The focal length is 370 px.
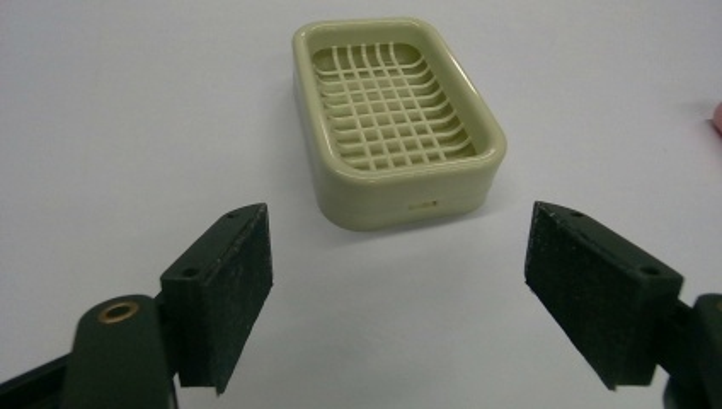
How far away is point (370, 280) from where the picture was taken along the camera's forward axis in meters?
0.155

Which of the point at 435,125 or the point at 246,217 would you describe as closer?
the point at 246,217

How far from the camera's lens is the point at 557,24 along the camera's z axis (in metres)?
0.293

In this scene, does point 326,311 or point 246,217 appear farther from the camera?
point 326,311

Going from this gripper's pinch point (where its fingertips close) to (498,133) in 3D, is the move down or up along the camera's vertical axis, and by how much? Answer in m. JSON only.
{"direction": "up", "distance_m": 0.039}

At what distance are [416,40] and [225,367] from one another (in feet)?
0.673

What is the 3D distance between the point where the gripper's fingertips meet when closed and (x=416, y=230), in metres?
0.060

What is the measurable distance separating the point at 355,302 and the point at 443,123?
0.101 meters

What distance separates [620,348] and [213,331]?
0.251 ft

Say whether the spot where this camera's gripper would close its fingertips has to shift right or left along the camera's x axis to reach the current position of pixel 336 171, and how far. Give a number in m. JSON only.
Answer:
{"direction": "left", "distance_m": 0.020}

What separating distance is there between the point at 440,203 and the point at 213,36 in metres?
0.197

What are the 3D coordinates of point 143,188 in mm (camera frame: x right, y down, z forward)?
(-103, -8, 174)

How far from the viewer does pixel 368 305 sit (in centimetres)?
14.9

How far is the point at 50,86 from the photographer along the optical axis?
212 millimetres

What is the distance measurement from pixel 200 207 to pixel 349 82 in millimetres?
103

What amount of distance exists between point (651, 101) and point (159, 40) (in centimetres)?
33.0

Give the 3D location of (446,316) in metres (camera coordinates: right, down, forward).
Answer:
(0.034, 0.045, 0.149)

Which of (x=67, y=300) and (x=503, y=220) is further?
(x=503, y=220)

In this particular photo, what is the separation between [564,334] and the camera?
14.7 centimetres

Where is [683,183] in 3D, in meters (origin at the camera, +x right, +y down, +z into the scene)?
(0.177, -0.012, 0.201)

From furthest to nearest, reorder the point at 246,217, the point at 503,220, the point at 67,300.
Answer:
the point at 503,220 → the point at 67,300 → the point at 246,217

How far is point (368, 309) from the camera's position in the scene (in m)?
0.148

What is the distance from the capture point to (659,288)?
0.210 ft

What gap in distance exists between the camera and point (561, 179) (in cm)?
19.6

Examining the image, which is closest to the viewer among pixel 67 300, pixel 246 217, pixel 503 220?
pixel 246 217

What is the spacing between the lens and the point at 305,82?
0.179 meters

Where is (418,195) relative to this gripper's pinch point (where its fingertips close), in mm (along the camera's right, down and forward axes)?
(15, -12, 46)
